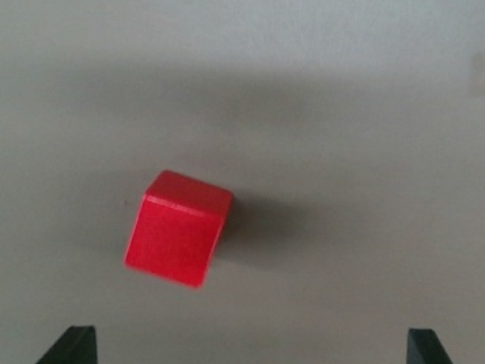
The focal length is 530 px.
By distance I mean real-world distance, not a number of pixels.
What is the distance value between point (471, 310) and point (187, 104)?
24.8 centimetres

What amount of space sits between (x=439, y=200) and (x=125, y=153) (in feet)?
0.70

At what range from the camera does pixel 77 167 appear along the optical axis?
0.36 metres

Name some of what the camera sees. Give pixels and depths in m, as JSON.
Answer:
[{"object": "cube", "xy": [178, 229], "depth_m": 0.318}]

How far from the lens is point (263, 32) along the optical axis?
325 mm

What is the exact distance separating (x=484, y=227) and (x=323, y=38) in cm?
17.1

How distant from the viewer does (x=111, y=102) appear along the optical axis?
1.133 feet

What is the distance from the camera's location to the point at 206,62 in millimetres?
333

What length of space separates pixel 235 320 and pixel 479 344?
0.18 metres

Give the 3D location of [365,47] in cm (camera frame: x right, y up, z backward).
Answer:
(7.8, 8.5, -32.3)

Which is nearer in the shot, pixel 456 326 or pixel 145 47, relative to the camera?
pixel 145 47

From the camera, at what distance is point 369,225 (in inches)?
14.12

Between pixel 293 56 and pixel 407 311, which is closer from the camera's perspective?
pixel 293 56

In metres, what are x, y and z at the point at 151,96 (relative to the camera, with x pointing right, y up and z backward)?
(-0.058, 0.056, -0.342)

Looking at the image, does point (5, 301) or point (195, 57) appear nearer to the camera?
point (195, 57)

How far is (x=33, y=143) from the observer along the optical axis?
35.7 cm

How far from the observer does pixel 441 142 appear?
0.34 metres

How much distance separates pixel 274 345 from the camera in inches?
15.38
